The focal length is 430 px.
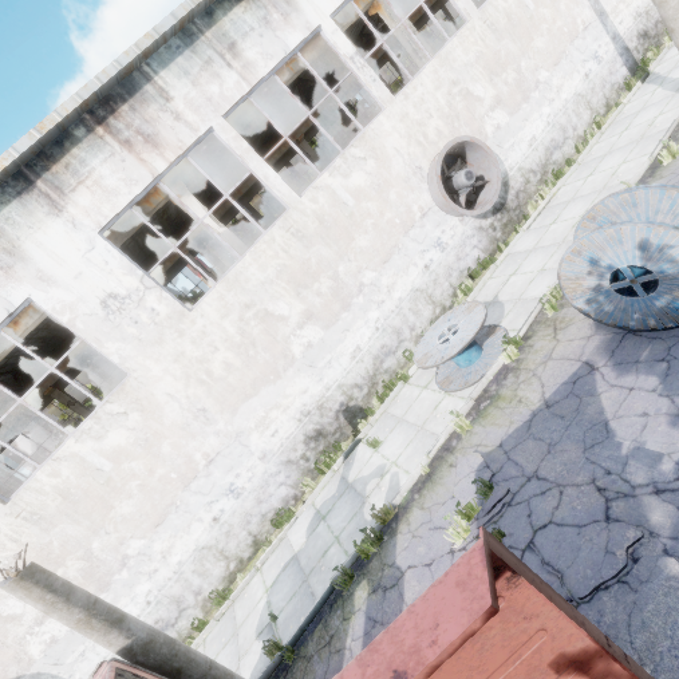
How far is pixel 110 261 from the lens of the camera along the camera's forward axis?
10039 millimetres

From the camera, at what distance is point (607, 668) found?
9.14 ft

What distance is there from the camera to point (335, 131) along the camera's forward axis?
100 ft

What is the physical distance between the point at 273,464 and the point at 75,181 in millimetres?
8101

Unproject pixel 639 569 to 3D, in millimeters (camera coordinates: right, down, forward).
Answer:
(3259, 2503, 4486)

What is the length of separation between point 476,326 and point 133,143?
8.82 meters

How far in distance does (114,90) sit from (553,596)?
12.1m

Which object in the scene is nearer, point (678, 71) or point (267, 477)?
point (267, 477)

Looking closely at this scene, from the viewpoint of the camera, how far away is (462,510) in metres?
6.97

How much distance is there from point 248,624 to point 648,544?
8.15 m

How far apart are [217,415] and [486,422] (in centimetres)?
652

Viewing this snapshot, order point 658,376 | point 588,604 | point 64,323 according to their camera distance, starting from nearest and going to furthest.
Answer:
point 588,604, point 658,376, point 64,323

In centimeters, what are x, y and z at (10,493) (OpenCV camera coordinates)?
(-1888, 889, 2510)

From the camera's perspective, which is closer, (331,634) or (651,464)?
(651,464)

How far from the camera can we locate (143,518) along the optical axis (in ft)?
34.1

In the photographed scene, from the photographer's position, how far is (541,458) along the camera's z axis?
21.4 feet

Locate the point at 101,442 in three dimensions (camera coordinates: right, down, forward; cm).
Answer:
(-550, 240, 1008)

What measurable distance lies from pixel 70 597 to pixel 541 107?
16.9 m

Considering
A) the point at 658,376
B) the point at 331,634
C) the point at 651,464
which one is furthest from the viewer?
the point at 331,634

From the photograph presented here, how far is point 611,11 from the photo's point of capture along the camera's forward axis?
14.6 meters

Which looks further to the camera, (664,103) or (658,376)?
(664,103)

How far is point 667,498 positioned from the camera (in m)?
4.79

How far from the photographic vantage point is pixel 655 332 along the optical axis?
6.59 metres
